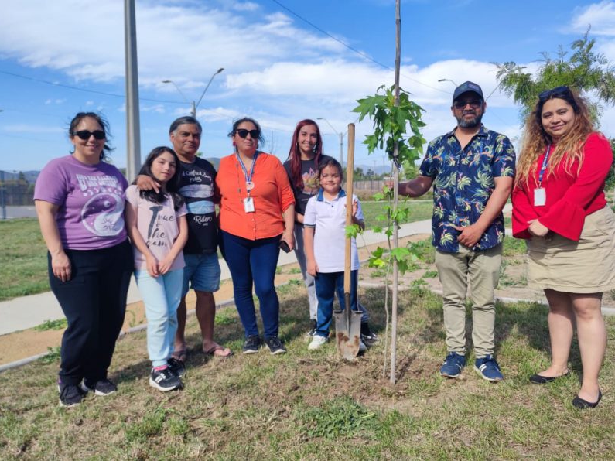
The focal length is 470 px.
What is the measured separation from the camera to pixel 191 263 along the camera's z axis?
12.4 feet

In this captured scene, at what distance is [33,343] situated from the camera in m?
4.58

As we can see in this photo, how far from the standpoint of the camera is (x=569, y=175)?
9.19 ft

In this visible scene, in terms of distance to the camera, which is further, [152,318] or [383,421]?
[152,318]

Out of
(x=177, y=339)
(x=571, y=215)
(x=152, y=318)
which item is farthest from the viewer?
(x=177, y=339)

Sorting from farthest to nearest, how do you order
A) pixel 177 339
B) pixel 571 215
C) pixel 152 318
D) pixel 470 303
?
pixel 470 303 > pixel 177 339 > pixel 152 318 > pixel 571 215

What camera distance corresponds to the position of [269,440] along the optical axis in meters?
2.67

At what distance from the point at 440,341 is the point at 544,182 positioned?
1.81 meters

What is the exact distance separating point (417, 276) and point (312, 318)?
302cm

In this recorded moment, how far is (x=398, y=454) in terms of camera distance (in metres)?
2.49

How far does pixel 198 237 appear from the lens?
372 centimetres

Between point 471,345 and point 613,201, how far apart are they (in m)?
25.8

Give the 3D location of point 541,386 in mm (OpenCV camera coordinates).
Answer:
(1580, 1054, 3139)

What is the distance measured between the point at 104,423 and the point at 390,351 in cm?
219

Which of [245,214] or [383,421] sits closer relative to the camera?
[383,421]

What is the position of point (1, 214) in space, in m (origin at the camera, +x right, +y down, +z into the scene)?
(-17.41, -0.90, 27.19)

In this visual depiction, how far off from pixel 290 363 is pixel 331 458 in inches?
49.8

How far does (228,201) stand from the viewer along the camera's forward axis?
12.5ft

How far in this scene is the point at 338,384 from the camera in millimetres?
3363

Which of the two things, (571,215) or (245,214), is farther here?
(245,214)

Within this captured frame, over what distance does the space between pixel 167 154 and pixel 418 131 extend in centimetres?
178

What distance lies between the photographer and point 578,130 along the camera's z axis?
2.84 meters

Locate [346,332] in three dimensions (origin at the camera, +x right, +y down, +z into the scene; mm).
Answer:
(310, 819, 3746)
